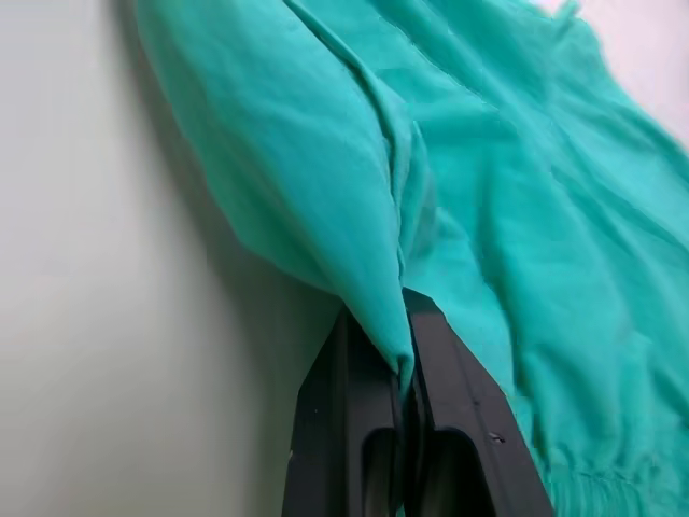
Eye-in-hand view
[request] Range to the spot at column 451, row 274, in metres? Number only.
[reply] 0.116
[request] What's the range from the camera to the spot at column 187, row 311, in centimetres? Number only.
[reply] 9.6
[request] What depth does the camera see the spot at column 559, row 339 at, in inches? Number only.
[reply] 4.6
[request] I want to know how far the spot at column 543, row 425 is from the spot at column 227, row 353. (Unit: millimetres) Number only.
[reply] 80
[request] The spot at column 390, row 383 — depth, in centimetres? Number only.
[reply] 6.6
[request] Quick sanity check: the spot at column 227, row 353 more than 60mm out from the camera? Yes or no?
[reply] yes
